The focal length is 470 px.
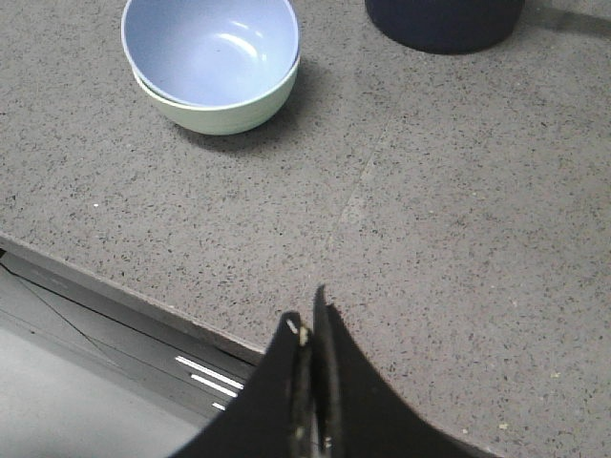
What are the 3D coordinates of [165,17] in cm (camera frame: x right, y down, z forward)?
(-11.2, -16.4, 38.8)

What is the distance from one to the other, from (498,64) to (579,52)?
80mm

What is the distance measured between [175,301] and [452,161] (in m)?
0.239

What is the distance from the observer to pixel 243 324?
30.9cm

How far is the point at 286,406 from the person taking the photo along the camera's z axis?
74 millimetres

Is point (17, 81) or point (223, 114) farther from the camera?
point (17, 81)

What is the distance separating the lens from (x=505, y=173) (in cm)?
37.2

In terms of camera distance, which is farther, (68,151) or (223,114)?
(68,151)

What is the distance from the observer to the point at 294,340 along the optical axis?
0.314 feet

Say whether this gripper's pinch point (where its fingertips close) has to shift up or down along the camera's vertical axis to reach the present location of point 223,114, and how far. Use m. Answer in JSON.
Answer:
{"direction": "up", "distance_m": 0.108}

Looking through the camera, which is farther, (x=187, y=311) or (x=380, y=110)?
(x=380, y=110)

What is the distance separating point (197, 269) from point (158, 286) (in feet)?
0.093

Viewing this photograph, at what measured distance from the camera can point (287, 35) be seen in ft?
1.254

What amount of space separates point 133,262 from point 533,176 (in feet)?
1.014

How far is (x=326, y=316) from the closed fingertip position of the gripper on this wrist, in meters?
0.013

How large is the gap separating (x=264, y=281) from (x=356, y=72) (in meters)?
0.227

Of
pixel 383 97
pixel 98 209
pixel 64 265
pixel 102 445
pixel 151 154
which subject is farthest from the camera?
pixel 102 445

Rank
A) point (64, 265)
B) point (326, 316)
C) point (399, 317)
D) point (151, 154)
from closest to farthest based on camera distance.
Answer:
point (326, 316) < point (399, 317) < point (64, 265) < point (151, 154)

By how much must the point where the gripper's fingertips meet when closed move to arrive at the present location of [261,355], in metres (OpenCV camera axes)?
(-0.029, 0.056, 0.184)

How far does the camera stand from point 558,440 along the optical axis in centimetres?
26.7

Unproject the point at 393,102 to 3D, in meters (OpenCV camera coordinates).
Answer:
(0.081, -0.102, 0.418)

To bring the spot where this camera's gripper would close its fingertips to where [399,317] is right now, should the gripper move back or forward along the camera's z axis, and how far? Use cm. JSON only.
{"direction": "forward", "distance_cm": 19.3}

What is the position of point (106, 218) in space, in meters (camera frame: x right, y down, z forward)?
(-0.148, 0.001, 0.358)

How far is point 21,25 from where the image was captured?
0.491m

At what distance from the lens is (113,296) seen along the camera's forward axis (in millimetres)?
344

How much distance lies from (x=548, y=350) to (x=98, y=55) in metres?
0.457

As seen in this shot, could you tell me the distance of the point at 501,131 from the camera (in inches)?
15.61
